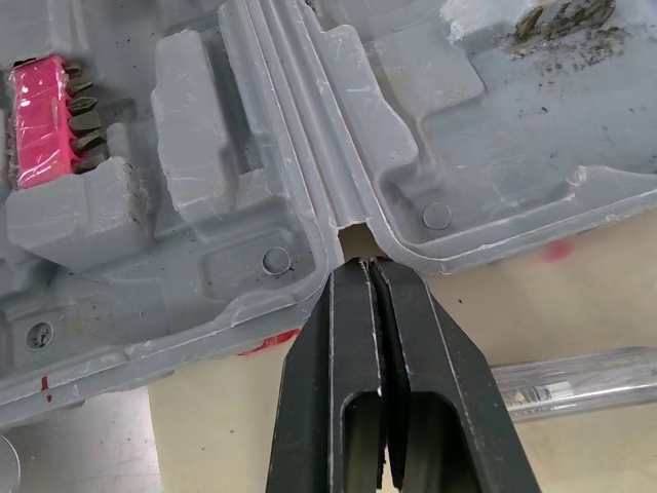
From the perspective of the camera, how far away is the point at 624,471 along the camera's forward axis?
0.363 ft

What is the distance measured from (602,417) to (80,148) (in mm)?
173

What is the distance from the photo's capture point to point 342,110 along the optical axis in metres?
0.112

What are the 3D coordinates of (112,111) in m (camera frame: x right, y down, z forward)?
(-0.075, -0.046, 0.139)

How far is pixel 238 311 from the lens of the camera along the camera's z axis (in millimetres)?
96

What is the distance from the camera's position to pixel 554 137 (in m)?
0.123

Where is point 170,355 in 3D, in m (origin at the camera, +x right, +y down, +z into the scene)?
(-0.037, 0.026, 0.093)

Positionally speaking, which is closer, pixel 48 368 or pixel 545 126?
pixel 48 368

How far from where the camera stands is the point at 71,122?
124 millimetres

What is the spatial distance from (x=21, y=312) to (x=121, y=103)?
7.5 cm

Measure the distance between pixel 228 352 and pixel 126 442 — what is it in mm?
67

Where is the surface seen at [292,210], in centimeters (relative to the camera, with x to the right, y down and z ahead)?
(-1.1, -1.1, 12.0)

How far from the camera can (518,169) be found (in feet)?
0.394

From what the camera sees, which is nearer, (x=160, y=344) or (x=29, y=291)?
(x=160, y=344)

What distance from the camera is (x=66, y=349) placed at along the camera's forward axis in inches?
4.57

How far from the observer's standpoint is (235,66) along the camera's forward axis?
12.4cm

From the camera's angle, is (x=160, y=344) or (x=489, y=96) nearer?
(x=160, y=344)

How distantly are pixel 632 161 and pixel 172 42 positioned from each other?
0.147 meters

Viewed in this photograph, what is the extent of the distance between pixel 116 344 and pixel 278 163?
0.229ft

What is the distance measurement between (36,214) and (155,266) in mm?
34

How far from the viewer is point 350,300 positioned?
0.073 m
